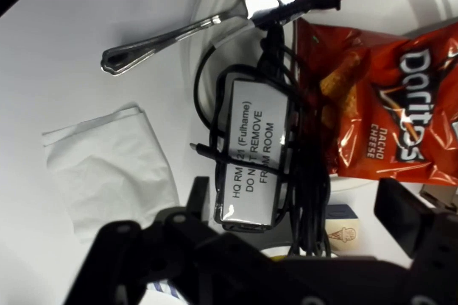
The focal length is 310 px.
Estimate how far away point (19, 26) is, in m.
0.27
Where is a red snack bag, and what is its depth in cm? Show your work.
Location: (396, 81)
Endpoints: (399, 37), (406, 181)
Apparent size = sqrt((406 - 399)^2 + (181 - 37)^2) = 144 px
Real size ≈ 10.4 cm
Depth = focal length * real size / apparent size = 310 * 10.4 / 144 = 22.4 cm
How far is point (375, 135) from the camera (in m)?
0.22
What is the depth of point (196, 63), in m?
0.27
